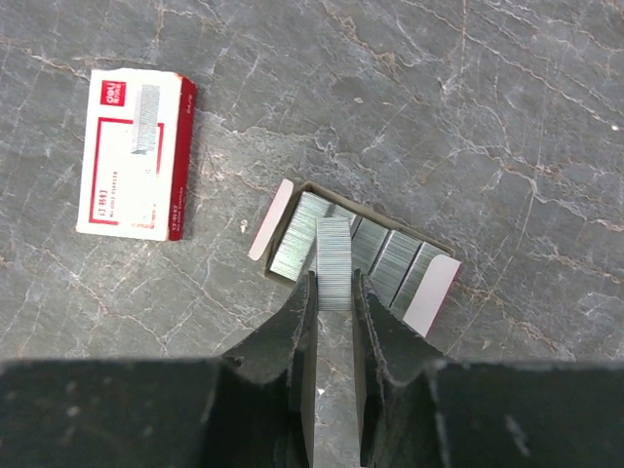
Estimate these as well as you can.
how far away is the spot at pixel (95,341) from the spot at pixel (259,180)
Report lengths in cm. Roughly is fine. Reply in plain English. The direct distance between the spot at pixel (259,180) and the spot at pixel (95,341) works out to 10 cm.
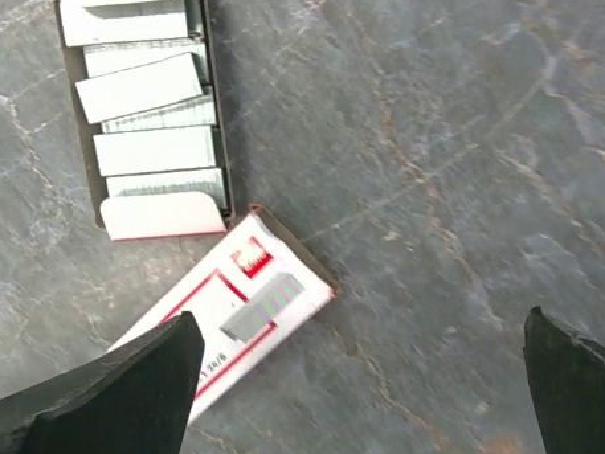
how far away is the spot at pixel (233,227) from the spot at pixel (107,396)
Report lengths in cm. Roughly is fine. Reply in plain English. The direct distance between the spot at pixel (107,396) and the spot at pixel (233,227) works out to 10 cm.
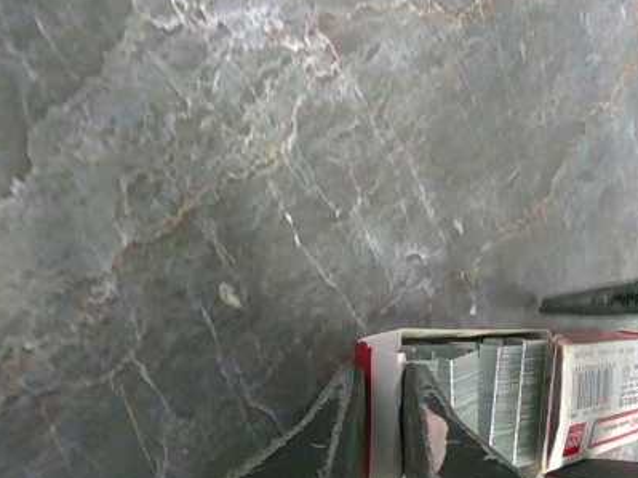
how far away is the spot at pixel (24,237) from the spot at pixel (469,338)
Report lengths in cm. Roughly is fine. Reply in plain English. The direct distance between the spot at pixel (469,338) and the spot at pixel (24,237) works out to 11 cm.
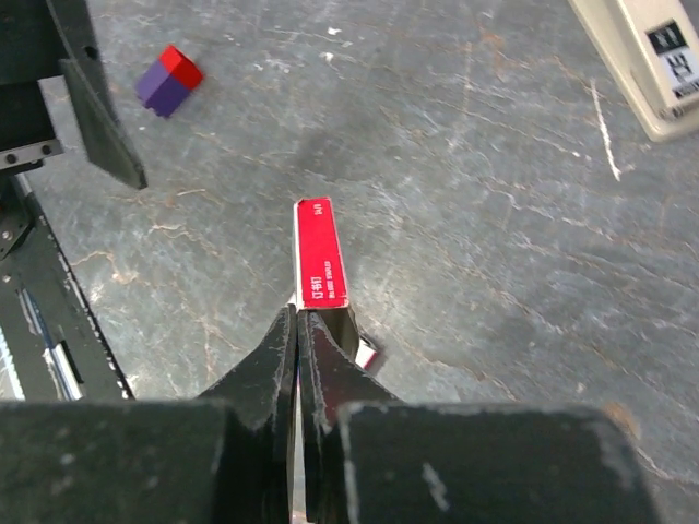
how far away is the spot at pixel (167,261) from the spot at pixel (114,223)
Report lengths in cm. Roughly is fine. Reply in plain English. The direct distance between the spot at pixel (114,223) and the spot at pixel (167,261) works out to 10 cm.
